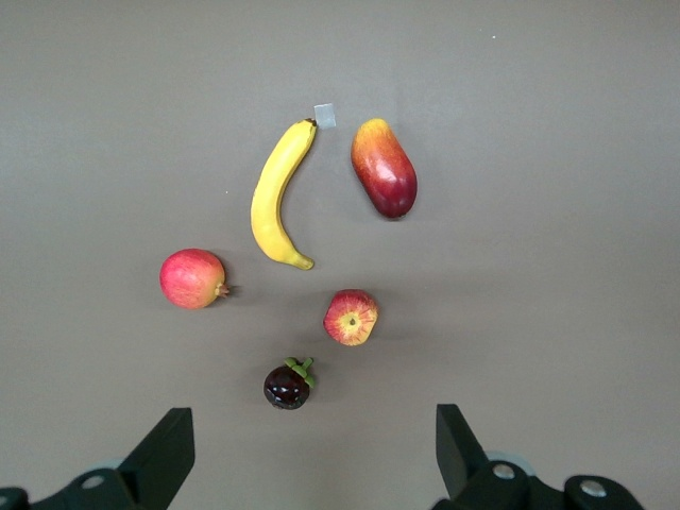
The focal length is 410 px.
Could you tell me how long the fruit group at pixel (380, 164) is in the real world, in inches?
About 4.6 in.
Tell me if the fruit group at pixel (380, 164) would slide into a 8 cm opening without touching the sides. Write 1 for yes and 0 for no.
1
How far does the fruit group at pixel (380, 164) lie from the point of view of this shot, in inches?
About 18.8 in.
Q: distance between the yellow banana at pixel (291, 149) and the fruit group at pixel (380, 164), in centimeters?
About 11.2 cm.
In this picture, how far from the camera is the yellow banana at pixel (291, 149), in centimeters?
About 50.2 cm.
